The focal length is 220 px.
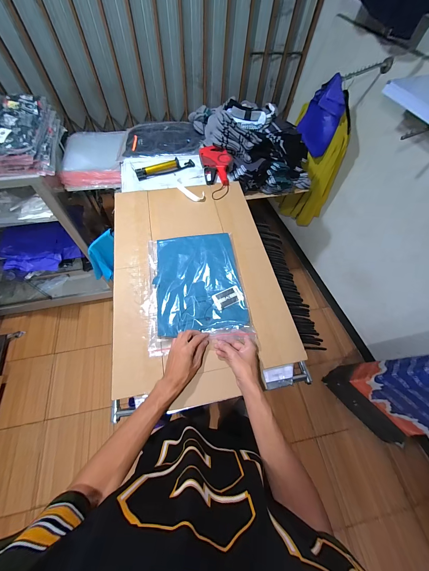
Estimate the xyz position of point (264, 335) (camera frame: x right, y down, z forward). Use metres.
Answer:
(0.140, 0.140, 0.613)

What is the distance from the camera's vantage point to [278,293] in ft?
2.211

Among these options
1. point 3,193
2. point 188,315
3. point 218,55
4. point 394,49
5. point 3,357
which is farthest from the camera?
point 218,55

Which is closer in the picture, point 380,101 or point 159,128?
point 159,128

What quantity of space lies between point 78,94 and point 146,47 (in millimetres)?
592

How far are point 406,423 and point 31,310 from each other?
98.07 inches

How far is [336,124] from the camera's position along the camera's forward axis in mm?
1185

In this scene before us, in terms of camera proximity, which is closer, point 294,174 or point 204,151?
point 204,151

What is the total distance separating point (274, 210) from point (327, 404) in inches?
65.06

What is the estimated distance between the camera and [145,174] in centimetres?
91.8

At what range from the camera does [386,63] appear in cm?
113.1

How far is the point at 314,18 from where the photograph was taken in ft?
4.726

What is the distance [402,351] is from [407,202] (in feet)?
3.085

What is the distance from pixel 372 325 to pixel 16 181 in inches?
84.39

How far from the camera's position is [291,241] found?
190.9 cm

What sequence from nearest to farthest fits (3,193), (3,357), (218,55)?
1. (3,193)
2. (3,357)
3. (218,55)

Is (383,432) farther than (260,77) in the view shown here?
No

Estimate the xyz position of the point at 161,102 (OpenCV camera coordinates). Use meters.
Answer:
(-0.426, -1.459, 1.740)

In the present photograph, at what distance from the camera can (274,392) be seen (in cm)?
142.4

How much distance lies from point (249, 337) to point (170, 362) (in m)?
0.209

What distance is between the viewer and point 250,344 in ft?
1.793

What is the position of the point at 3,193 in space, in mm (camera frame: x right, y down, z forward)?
(-908, -395, 938)

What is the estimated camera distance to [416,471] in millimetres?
1272
